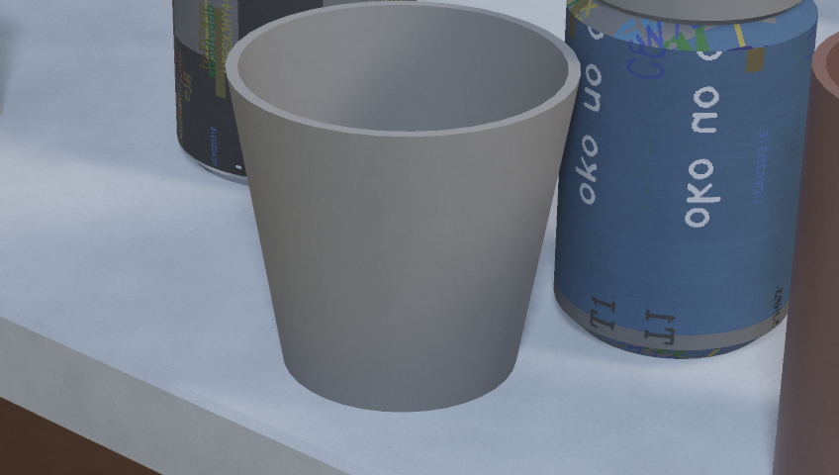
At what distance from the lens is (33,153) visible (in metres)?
0.724

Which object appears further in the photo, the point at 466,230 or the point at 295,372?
the point at 295,372

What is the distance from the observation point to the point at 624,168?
0.589m

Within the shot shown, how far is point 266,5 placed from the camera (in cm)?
67.3

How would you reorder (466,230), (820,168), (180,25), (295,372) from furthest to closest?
(180,25) > (295,372) > (466,230) > (820,168)

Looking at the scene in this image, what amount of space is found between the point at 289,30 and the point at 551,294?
0.107m

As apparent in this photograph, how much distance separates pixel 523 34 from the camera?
0.604 meters

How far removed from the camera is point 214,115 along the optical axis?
697 millimetres

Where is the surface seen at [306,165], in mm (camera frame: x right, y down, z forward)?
(-27, -17, 553)

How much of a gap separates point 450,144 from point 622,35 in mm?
61

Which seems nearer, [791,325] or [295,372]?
[791,325]

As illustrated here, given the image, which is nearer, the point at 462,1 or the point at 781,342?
the point at 781,342

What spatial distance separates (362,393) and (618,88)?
9.9cm

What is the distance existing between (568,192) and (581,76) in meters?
0.034

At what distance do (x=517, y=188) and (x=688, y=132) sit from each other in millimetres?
48

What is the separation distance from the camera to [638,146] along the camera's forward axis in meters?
0.585

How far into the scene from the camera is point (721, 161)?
58.3cm

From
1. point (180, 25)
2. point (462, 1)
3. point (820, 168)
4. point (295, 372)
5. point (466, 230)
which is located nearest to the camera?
point (820, 168)

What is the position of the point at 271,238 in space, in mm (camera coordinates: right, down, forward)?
(-37, 0, 579)

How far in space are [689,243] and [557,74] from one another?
54 mm

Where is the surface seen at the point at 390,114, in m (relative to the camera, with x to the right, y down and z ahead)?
(-0.008, -0.033, 0.624)

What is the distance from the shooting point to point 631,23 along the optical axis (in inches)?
22.68

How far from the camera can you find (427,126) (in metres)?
0.625
